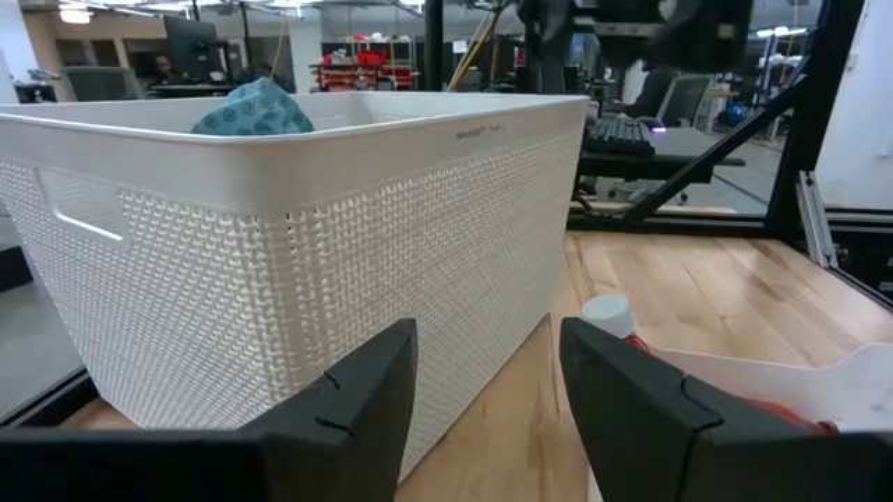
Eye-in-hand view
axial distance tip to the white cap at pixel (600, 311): 17.1cm.
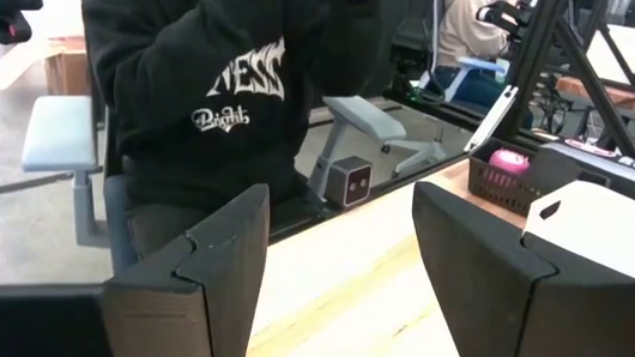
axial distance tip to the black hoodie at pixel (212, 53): 35.6cm.
